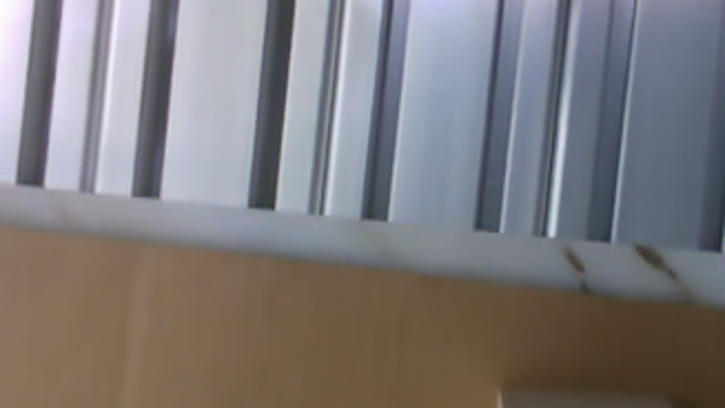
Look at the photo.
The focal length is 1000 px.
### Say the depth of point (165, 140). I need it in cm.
It's roughly 36.3 centimetres from the lens.

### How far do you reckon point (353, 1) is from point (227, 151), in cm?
Close to 6.9 centimetres.

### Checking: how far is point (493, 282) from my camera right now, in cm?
34.2 centimetres.

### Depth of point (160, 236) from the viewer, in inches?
About 14.2 inches.

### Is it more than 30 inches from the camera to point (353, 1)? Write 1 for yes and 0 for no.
0

